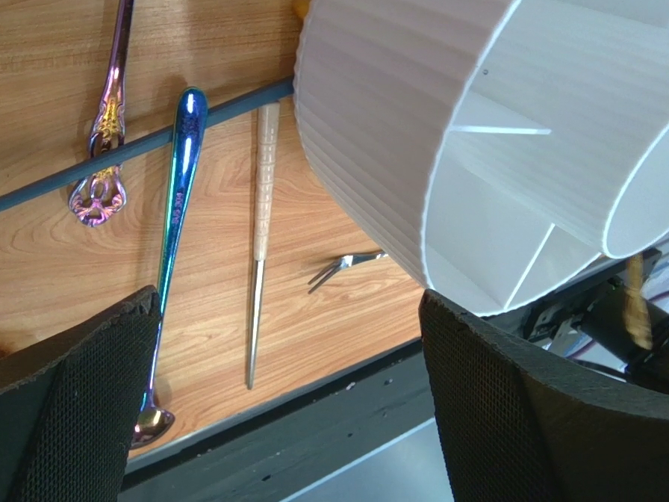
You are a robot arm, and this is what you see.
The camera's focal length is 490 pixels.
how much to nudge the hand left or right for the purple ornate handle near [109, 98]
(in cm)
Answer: That's 5.9 cm left.
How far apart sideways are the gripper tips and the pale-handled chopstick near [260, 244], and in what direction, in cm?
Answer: Roughly 1.4 cm left.
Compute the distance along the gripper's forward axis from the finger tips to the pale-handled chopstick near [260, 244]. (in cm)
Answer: 6.6 cm ahead.
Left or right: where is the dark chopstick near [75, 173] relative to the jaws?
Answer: Left, no doubt.
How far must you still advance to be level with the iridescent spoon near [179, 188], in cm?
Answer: 5.1 cm from the fingertips.
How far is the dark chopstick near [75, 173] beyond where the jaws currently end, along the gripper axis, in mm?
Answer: 40 mm ahead.
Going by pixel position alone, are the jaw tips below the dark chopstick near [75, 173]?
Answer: Yes.
